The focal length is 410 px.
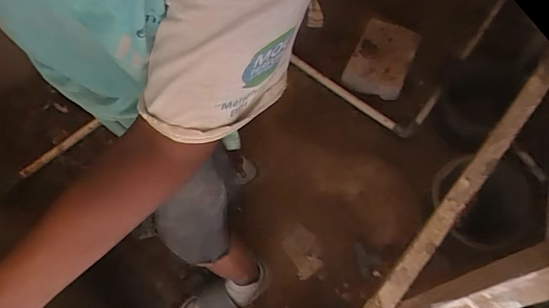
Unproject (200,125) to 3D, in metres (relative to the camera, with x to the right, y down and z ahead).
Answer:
(-0.060, -0.023, 0.332)

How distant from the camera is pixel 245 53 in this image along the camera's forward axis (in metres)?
0.298

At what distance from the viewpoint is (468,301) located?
55.8 centimetres

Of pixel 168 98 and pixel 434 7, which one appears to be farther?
pixel 434 7

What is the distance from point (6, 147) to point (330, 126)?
3.398 ft

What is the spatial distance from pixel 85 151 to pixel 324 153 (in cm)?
78.8

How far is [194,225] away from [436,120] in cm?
102.3

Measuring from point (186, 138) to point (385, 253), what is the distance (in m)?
1.027

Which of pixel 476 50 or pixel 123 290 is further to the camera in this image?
pixel 476 50

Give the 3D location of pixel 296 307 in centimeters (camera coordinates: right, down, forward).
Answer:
(6.0, 42.8, 114.1)

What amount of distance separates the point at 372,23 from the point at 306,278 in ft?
3.233

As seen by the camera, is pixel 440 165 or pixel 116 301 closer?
pixel 116 301

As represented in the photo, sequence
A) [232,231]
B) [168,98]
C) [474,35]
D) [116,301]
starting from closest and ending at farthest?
[168,98] < [232,231] < [116,301] < [474,35]

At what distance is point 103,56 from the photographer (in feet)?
1.217

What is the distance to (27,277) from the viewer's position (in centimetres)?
32.8

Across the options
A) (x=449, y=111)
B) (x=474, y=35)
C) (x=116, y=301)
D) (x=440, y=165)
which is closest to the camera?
(x=116, y=301)

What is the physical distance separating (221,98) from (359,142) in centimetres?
112.7

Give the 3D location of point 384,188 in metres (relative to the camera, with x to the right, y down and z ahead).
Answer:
(0.357, 0.112, 1.325)

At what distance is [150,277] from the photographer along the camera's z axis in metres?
1.150

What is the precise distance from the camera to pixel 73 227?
0.338 m

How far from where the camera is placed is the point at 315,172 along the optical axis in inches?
53.35

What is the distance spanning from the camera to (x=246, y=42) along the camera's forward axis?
28.7 centimetres

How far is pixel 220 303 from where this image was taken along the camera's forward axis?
42.44 inches
